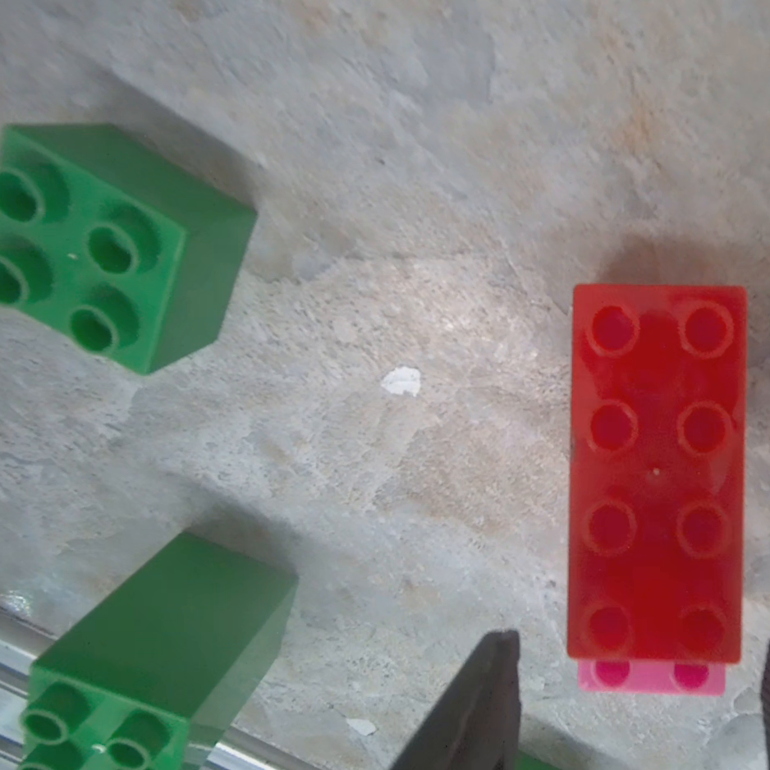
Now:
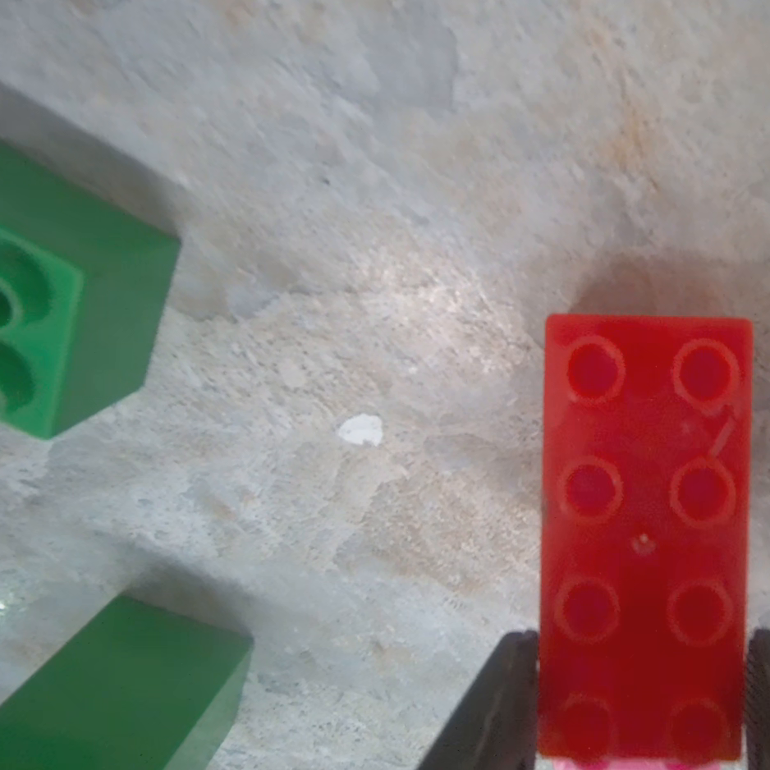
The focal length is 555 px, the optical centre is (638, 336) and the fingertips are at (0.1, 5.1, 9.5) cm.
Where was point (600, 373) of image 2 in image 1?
[619, 330]
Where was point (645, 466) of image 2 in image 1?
[657, 408]
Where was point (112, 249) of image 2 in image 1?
[205, 214]
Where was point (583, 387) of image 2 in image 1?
[604, 341]
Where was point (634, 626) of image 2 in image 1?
[648, 543]
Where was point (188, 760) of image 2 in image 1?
[232, 691]
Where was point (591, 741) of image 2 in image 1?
[614, 640]
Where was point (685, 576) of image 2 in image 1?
[691, 499]
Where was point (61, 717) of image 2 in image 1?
[123, 644]
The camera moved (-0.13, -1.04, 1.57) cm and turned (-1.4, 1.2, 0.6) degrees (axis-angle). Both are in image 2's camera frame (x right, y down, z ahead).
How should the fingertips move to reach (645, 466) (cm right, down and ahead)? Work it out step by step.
Match in image 1: (657, 408)
Lens distortion: small
With the camera's turn undone = (657, 408) rotated by (1.4, -1.2, -0.6) degrees = (646, 394)
Shift in y = 394 - 466 = -72 px
Pixels from centre = 394 - 336 = 58 px
Depth = (focal length × move down - pixels from centre × move ahead) / shift = (555 × (-1.04) - 58 × 1.57) / (-72) = (-577.2 - 91.06) / (-72) = -668.26 / (-72) = 9.3 cm
Right of the camera ≈ 0.1 cm
Down from the camera ≈ 2.0 cm
Offset = (right, down, depth) - fingertips = (0.1, 2.0, 9.3) - (0.1, 5.1, 9.5) = (0.0, -3.1, -0.2) cm
Between the fingers? no
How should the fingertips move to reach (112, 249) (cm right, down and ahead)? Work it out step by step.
Match in image 1: (205, 214)
Lens distortion: small
With the camera's turn undone = (205, 214) rotated by (1.4, -1.2, -0.6) degrees = (182, 202)
Shift in x = 182 - 112 = 70 px
Pixels from centre = 182 - 638 = -456 px
Depth = (focal length × move right - pixels from centre × move ahead) / shift = (555 × (-0.13) - (-456) × 1.57) / 70 = (-72.15 - (-715.92)) / 70 = 643.77 / 70 = 9.2 cm
Right of the camera = (x - centre x) × depth / focal length = (112 - 638) × 9.2 / 555 = -8.7 cm
Down from the camera = (y - centre y) × depth / focal length = (249 - 336) × 9.2 / 555 = -1.4 cm
Offset = (right, down, depth) - fingertips = (-8.7, -1.4, 9.2) - (0.1, 5.1, 9.5) = (-8.8, -6.5, -0.3) cm
Between the fingers? no
